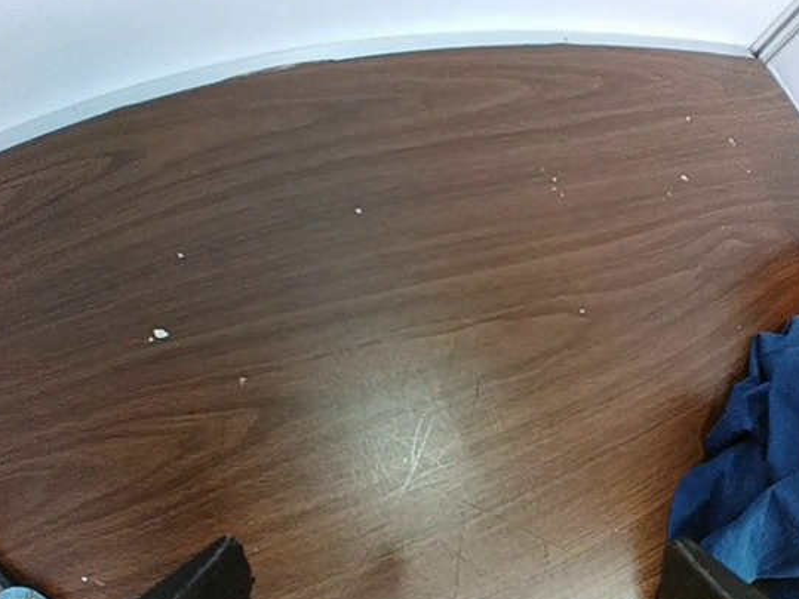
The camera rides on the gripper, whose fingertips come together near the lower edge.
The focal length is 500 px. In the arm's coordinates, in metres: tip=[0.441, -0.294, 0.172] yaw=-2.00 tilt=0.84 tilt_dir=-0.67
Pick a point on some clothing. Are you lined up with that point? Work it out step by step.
Clothing: pixel (798, 500)
Where the gripper would land if it went straight down: (373, 532)
Error right in the image: about 0.227 m
Error up in the image: about 0.001 m
Image right, in the arm's axes = (cos(yaw), sin(yaw)) = (cos(-2.00), sin(-2.00)) = (-0.416, -0.909)
Image up, in the arm's axes = (-sin(yaw), cos(yaw)) = (0.909, -0.416)
Move = error right * image right + error up * image up = 0.227 * (-0.416, -0.909) + 0.001 * (0.909, -0.416) = (-0.094, -0.207) m
Goal = tip + move = (0.441, -0.294) + (-0.094, -0.207) = (0.347, -0.501) m
Length of the move = sqrt((-0.094)^2 + (-0.207)^2) = 0.227 m
Lined up (within 0.02 m)? 0.227 >= 0.02, so no
